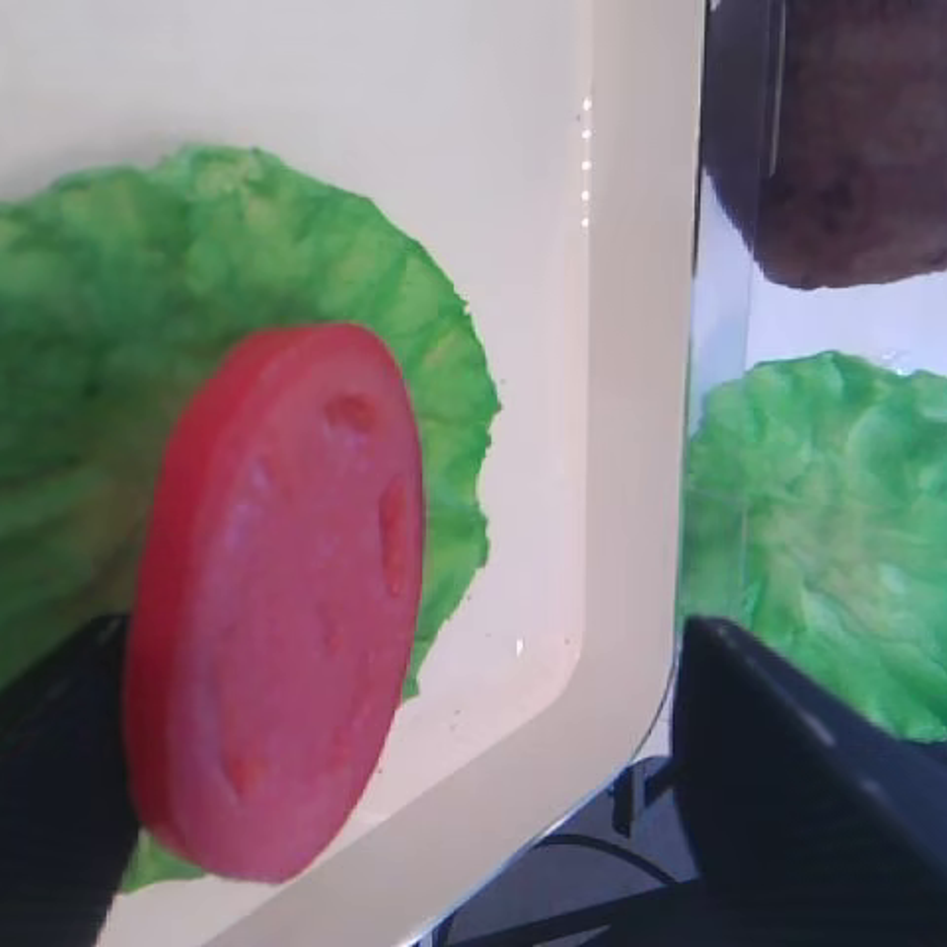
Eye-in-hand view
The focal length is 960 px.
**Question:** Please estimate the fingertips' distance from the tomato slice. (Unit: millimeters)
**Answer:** 19

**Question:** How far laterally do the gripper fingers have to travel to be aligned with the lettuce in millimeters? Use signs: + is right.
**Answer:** -53

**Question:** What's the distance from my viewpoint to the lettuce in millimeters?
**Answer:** 135

